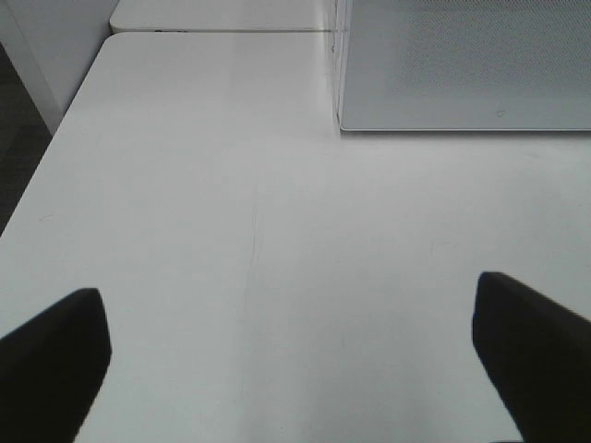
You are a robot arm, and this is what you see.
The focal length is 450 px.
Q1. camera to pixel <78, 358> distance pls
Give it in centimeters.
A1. Pixel <78, 358> sits about 10.5 cm away.

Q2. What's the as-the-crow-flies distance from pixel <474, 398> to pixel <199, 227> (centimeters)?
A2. About 28.5 cm.

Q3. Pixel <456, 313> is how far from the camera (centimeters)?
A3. Depth: 39.4 cm.

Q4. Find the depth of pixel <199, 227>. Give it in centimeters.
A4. Close to 46.0 cm.

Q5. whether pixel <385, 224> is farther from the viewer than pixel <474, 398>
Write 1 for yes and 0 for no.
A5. 1

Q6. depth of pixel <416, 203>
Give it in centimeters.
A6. About 47.2 cm from the camera.

